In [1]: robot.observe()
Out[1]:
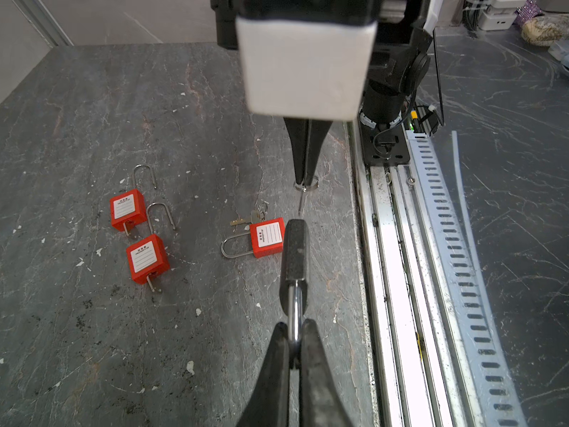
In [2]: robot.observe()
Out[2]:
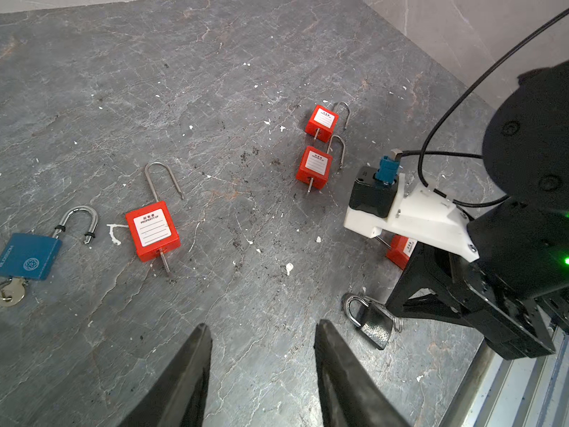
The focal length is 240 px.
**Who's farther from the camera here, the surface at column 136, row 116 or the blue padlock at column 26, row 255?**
The surface at column 136, row 116.

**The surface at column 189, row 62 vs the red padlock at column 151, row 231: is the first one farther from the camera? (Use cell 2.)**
Yes.

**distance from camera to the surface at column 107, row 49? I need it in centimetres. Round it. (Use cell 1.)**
The camera is 59 cm from the surface at column 107, row 49.

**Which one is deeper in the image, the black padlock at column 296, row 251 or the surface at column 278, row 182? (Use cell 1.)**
Farther: the surface at column 278, row 182

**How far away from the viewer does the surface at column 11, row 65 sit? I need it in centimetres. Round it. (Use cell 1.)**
Maybe 55 cm.

